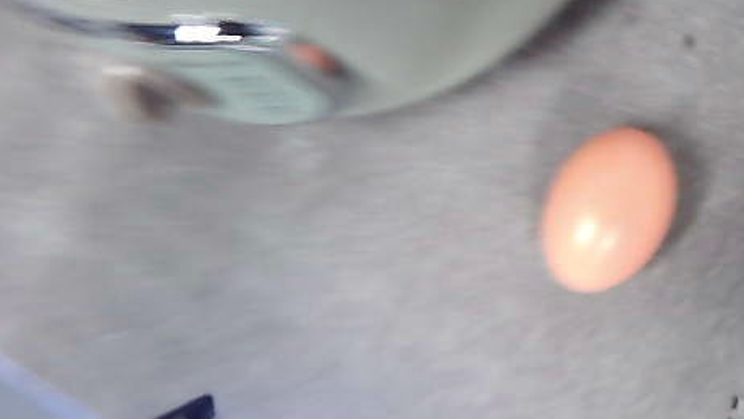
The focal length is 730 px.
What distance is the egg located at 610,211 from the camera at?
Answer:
24.7 centimeters
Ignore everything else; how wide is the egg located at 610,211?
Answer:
4.5 centimeters
